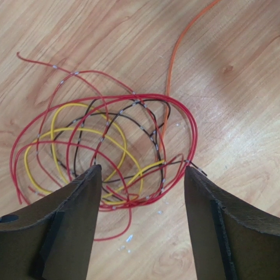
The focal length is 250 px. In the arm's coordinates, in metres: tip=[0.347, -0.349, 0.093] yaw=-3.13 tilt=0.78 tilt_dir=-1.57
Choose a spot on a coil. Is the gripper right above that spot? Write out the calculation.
Coil: pixel (142, 172)
Where the gripper would land: (142, 155)
Offset right in the picture ≈ 0.000 m
Offset up in the picture ≈ -0.015 m
Picture right, in the arm's axes = (cos(yaw), sin(yaw)) = (cos(-3.13), sin(-3.13)) = (-1.000, -0.012)
Picture up, in the arm's axes = (-sin(yaw), cos(yaw)) = (0.012, -1.000)
Move = offset right * picture right + offset up * picture up = 0.000 * (-1.000, -0.012) + (-0.015) * (0.012, -1.000) = (0.000, 0.015) m
New position = tip + move = (0.347, -0.349) + (0.000, 0.015) = (0.347, -0.334) m
Distance to move = sqrt(0.000^2 + 0.015^2) = 0.015 m
Lined up (within 0.02 m)? 0.015 < 0.02, so yes
